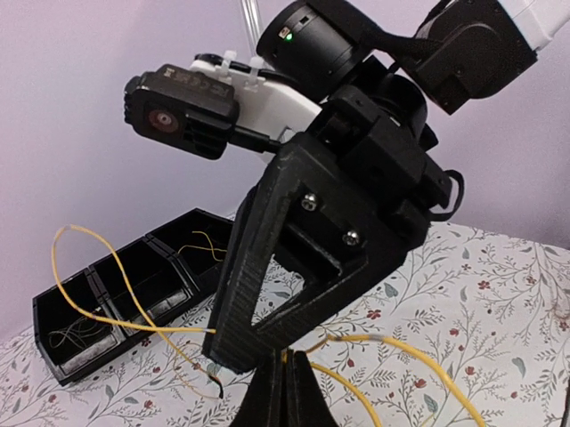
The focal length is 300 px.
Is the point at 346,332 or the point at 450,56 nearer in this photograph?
the point at 450,56

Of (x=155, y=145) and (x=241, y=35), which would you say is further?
(x=241, y=35)

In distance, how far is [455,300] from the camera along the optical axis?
1.107ft

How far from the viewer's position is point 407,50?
148 millimetres

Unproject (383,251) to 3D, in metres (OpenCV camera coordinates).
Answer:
(0.039, 0.016, 0.111)

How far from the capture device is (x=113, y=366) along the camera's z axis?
1.105 feet

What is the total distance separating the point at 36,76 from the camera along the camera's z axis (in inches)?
15.54

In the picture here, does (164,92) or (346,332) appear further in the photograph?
(346,332)

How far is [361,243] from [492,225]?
0.516 m

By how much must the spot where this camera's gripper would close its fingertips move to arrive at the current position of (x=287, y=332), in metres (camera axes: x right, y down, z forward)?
(0.001, -0.010, 0.005)

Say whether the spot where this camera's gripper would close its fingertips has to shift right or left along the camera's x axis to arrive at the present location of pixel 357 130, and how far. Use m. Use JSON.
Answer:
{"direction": "right", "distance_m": 0.029}

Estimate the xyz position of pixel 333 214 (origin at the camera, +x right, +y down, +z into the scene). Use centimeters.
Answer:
(1.9, 0.2, 11.2)

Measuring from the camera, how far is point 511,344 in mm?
249

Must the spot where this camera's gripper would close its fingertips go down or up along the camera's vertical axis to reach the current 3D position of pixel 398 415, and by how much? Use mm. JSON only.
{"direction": "down", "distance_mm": 142}

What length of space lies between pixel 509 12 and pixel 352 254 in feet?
0.529

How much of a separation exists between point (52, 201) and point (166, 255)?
0.280 meters

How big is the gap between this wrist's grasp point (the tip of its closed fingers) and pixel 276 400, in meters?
0.029

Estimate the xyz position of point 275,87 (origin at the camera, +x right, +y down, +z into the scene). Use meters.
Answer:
(-0.003, -0.056, 0.132)

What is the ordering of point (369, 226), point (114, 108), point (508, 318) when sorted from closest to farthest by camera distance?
1. point (369, 226)
2. point (508, 318)
3. point (114, 108)

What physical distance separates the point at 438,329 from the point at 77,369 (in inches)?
17.80

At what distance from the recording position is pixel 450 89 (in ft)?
0.466

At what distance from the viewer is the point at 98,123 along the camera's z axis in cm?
50.4

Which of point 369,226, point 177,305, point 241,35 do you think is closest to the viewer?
point 369,226

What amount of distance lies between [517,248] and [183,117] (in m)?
0.504

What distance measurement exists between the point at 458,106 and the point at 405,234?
0.091 meters

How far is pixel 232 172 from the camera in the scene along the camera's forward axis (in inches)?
29.65

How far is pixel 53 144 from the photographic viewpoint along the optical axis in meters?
0.450
